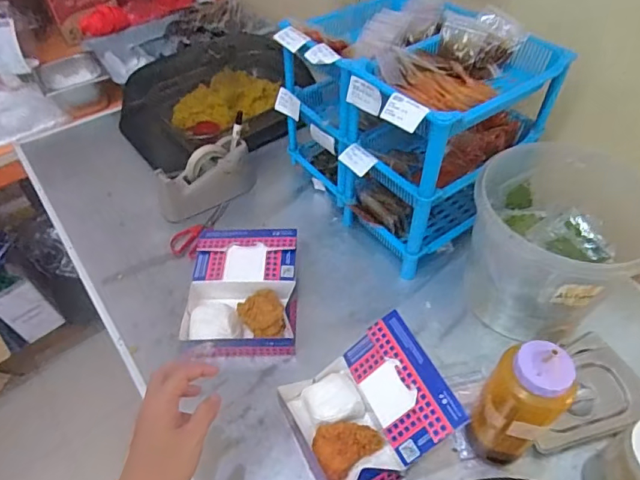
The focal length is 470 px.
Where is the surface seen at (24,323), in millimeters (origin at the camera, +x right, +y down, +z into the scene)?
(-908, 255, 1436)

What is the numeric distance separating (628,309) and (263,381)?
64.5cm

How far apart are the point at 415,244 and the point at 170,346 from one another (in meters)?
0.43

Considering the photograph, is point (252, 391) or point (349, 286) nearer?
point (252, 391)

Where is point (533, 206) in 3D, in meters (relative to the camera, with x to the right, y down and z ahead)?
(0.361, -0.056, 0.790)

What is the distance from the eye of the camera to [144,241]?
0.92m

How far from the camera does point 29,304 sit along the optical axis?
1.44 meters

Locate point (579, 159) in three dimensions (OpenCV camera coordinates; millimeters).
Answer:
(409, -127, 738)

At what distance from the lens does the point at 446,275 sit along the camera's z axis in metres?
0.86

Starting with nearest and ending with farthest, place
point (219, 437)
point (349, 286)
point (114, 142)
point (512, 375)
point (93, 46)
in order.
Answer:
point (512, 375) < point (219, 437) < point (349, 286) < point (114, 142) < point (93, 46)

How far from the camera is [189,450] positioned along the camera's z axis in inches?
18.06

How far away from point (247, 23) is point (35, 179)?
2.309ft

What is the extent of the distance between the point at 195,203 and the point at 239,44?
1.804ft

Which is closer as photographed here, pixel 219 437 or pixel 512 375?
pixel 512 375

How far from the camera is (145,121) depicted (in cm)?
111.0

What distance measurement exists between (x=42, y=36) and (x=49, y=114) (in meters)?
0.44

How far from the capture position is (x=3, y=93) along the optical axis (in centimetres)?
125.5

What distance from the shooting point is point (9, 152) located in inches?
43.41

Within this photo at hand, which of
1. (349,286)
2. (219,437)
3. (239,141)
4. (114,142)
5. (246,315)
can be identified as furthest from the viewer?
(114,142)

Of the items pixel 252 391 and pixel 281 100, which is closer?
pixel 252 391

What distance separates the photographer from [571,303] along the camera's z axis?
63.8 cm

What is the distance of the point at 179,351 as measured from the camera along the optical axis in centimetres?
75.5

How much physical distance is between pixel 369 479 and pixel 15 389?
1514mm
